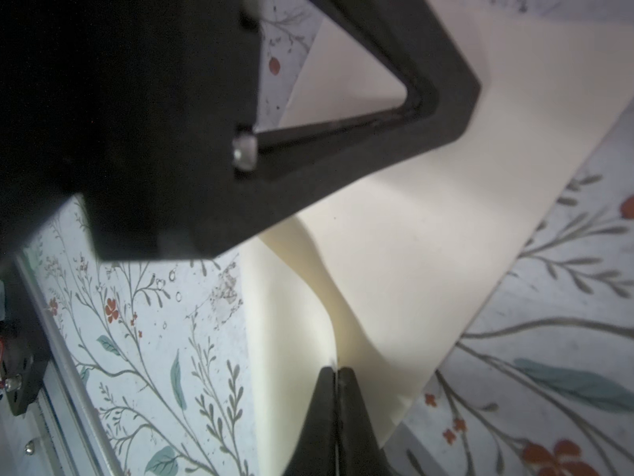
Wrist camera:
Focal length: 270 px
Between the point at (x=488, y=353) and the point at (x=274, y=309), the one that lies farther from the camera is the point at (x=274, y=309).
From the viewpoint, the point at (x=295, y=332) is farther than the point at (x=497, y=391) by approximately 3.8 cm.
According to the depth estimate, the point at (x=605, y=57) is 6.1 cm from the camera.
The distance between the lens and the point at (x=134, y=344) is 17.4 cm.
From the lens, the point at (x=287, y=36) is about 11.5 cm away.
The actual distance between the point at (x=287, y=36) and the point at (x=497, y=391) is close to 14.5 cm.
